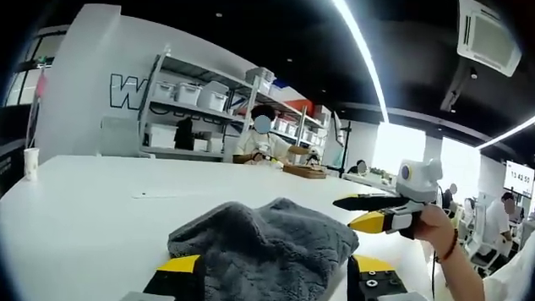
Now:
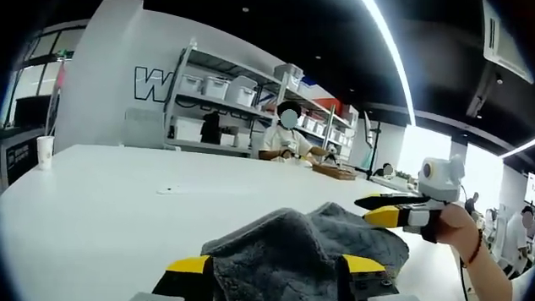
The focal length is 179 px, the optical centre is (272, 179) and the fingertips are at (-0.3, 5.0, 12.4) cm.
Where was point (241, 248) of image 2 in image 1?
[195, 234]
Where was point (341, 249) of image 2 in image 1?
[284, 236]
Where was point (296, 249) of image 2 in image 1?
[238, 234]
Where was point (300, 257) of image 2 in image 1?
[242, 240]
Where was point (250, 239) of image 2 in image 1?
[203, 227]
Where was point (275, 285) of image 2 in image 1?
[222, 262]
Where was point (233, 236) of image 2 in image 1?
[190, 225]
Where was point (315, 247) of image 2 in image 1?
[255, 232]
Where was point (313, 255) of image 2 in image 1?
[253, 239]
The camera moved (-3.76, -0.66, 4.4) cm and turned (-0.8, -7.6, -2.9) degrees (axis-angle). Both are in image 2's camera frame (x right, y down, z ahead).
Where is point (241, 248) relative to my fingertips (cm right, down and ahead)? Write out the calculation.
Match in image 1: (195, 234)
Lens distortion: small
Without the rotation = (195, 234) rotated by (0.8, 7.6, 2.9) degrees = (220, 226)
Shift in y = 226 - 248 = -22 px
Pixels from centre = 226 - 179 = 47 px
Depth = (focal length * move down - pixels from centre * move ahead) / shift = (179 * (-0.66) - 47 * 4.4) / (-22) = (-118.14 - 206.8) / (-22) = -324.94 / (-22) = 14.8 cm
Right of the camera ≈ -2.8 cm
Down from the camera ≈ 6.1 cm
From the fingertips = (right, down, depth) - fingertips = (-2.8, 6.1, 14.8) - (-0.3, 5.0, 12.4) = (-2.5, 1.1, 2.4) cm
Between the fingers? no
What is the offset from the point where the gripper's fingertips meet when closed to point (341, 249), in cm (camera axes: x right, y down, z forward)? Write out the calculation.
Match in image 1: (284, 236)
Lens distortion: too large to triangulate
Depth by eye ≈ 18.2 cm
Right of the camera ≈ 7.9 cm
Down from the camera ≈ 8.1 cm
From the fingertips = (right, down, depth) - fingertips = (7.9, 8.1, 18.2) - (-0.3, 5.0, 12.4) = (8.2, 3.1, 5.8) cm
Between the fingers? no
